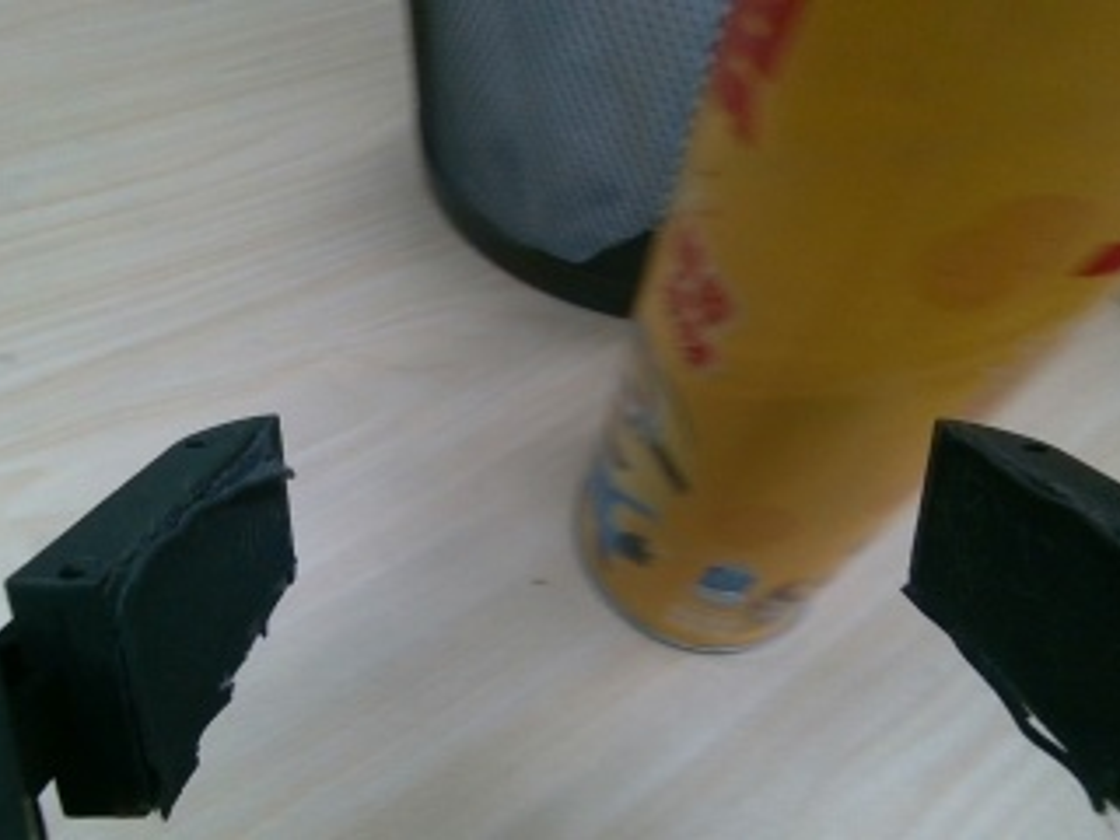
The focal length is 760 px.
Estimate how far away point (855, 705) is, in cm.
18.6
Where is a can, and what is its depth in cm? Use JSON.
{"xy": [957, 152], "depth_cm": 8.4}
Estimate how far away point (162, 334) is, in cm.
23.2
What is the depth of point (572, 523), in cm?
20.8
